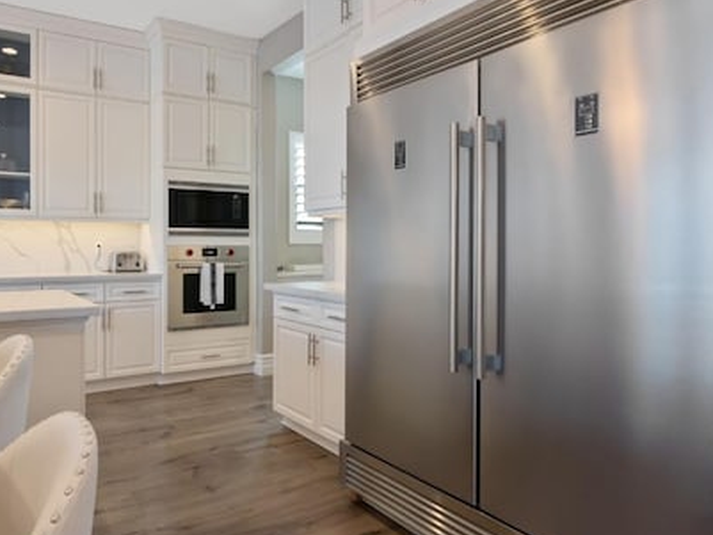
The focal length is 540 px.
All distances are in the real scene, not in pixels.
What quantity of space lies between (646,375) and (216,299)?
11.3 feet

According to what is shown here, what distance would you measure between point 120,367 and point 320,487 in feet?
7.23

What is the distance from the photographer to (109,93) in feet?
13.4

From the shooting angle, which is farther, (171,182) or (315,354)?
(171,182)

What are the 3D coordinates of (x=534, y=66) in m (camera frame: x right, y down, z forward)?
(0.52, -0.61, 1.71)

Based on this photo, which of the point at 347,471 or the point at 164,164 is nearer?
the point at 347,471

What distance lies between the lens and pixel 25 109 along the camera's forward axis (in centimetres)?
376

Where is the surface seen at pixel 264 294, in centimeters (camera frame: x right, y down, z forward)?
(-82, 23, 462)

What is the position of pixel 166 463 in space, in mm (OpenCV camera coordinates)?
(-999, 1022, 2718)

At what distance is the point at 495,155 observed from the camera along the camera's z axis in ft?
5.97

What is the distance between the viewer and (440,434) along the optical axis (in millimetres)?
2010

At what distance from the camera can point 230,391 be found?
4059mm

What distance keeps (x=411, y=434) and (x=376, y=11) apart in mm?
1823

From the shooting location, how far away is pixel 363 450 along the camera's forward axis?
7.76ft

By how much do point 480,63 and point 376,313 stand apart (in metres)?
1.01

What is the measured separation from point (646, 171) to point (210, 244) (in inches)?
137

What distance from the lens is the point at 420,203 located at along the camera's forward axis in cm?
205

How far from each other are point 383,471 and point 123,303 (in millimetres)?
2666

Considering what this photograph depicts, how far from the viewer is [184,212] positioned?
4.20 metres

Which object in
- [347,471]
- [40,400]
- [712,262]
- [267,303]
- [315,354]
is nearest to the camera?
[712,262]

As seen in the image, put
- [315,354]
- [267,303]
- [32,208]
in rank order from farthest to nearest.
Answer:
1. [267,303]
2. [32,208]
3. [315,354]

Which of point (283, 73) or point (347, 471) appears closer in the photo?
point (347, 471)

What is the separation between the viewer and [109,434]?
3.07 meters
